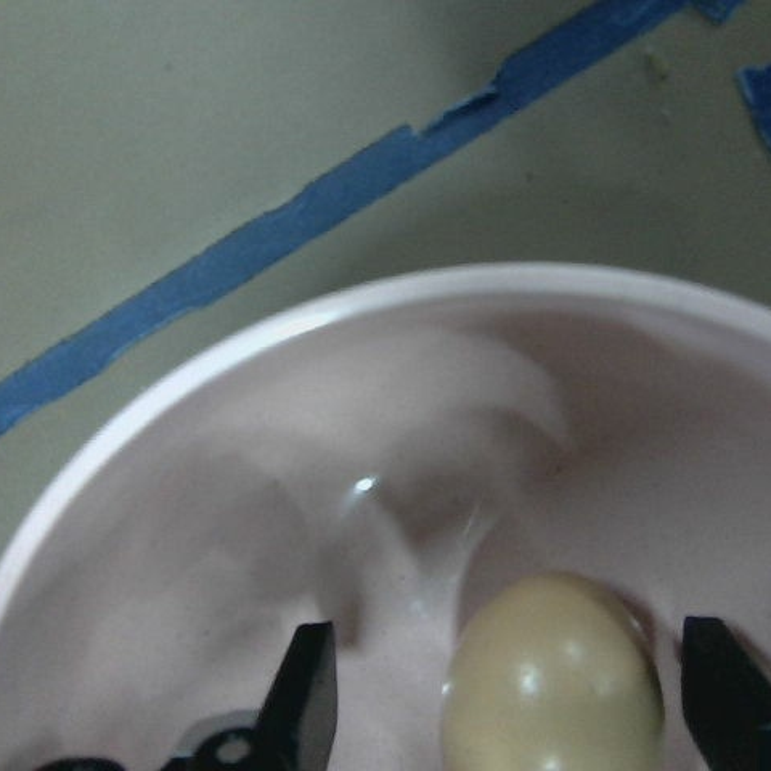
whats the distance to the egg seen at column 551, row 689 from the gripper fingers Roughly 0.026m.
